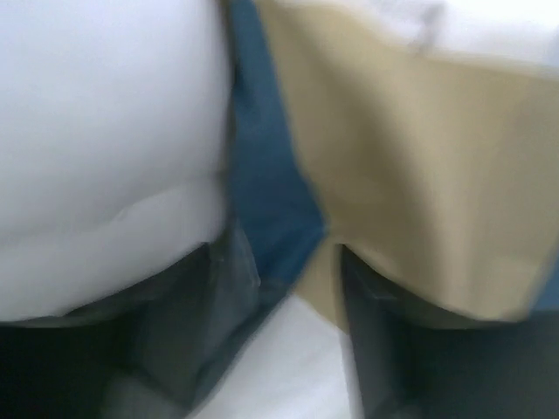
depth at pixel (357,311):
98 millimetres
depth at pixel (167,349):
89 millimetres
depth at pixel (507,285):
199 millimetres
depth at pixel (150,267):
153 millimetres
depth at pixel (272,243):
162 millimetres
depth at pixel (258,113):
146 millimetres
